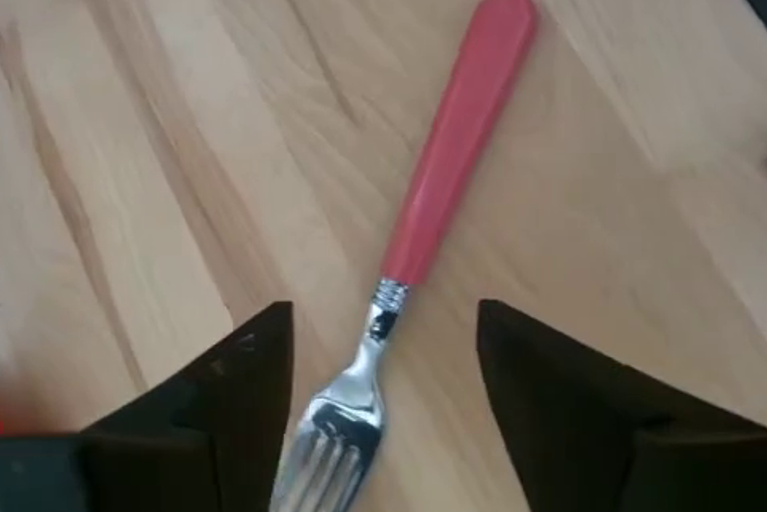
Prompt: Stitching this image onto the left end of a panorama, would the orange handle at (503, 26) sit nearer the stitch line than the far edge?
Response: yes

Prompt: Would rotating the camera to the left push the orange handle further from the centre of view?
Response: yes

